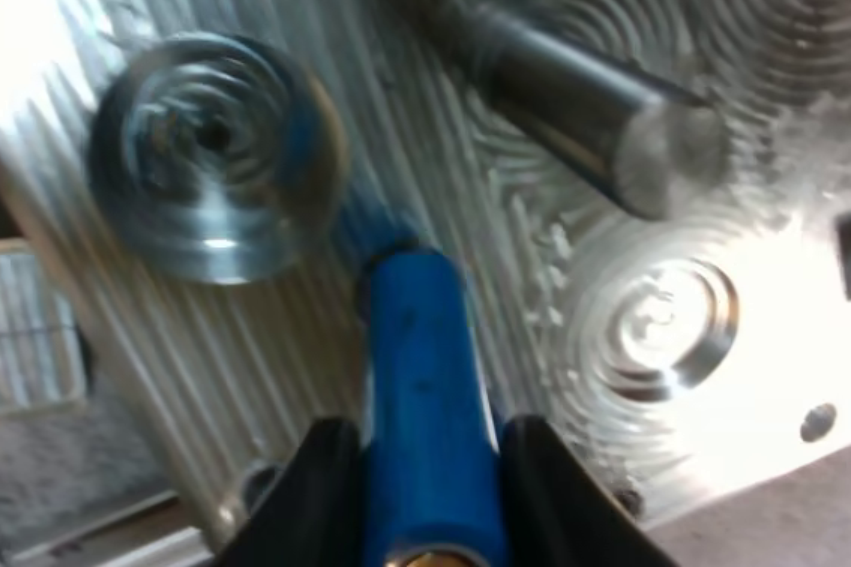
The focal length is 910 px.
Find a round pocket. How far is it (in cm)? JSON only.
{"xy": [213, 155], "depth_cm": 15.0}
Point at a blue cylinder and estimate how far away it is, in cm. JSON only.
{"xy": [423, 404], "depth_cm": 10.4}
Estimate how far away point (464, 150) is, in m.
0.155
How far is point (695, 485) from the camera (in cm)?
19.6
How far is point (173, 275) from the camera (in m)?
0.152
